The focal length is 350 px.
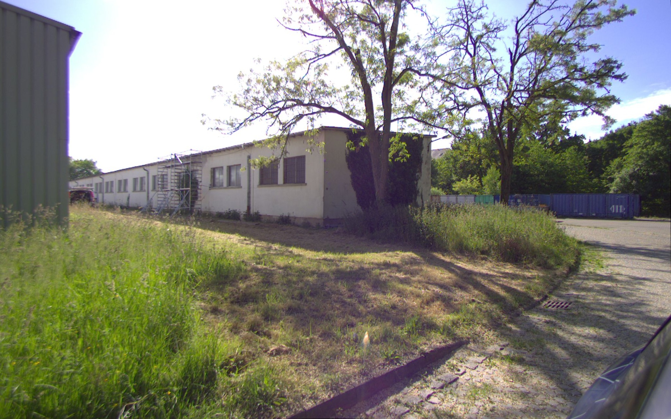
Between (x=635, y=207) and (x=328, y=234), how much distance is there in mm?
36721

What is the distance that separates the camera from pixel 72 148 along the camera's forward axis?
253 inches

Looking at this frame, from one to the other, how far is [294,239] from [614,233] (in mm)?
16965

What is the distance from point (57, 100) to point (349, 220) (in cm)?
976

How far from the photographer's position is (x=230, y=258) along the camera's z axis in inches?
304

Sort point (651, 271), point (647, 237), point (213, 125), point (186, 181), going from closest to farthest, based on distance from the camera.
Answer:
point (651, 271) → point (213, 125) → point (647, 237) → point (186, 181)

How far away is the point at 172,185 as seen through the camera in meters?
28.6

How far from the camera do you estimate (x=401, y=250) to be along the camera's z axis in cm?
999

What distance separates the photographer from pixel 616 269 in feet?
27.6

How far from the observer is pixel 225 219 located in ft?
68.9

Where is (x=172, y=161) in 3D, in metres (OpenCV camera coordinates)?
(-13.06, -3.51, 28.57)

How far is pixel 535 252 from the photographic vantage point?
899 cm

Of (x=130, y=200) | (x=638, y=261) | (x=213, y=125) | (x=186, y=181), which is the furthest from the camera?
(x=130, y=200)

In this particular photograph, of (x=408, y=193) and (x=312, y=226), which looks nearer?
(x=312, y=226)

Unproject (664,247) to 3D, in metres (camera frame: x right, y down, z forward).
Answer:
(12.10, 1.46, 12.58)

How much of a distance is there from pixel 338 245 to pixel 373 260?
3.01 metres

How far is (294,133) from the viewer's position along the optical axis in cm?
1690

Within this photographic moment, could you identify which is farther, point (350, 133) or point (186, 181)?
point (186, 181)

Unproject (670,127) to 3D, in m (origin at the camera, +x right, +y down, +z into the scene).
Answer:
(42.82, -9.43, 43.81)

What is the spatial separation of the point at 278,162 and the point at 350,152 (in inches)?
146

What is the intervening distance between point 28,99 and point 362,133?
44.2ft

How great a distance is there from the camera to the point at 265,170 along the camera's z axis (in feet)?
63.2

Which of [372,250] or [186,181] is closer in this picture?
[372,250]
